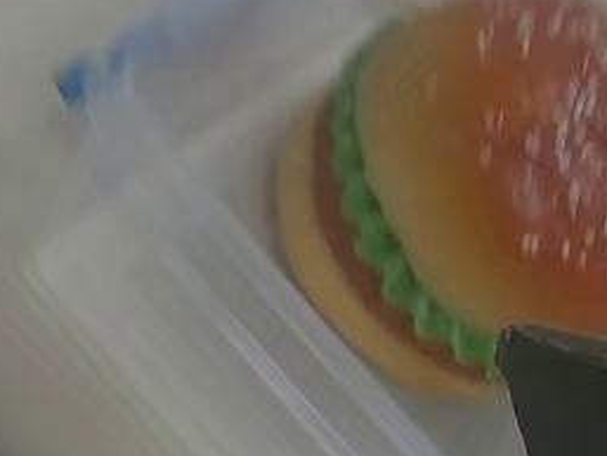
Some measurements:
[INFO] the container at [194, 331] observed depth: 0.192 metres
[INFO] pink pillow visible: Nope
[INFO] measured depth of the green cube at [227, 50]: Can't see any green cube
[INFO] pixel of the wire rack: Not in the image
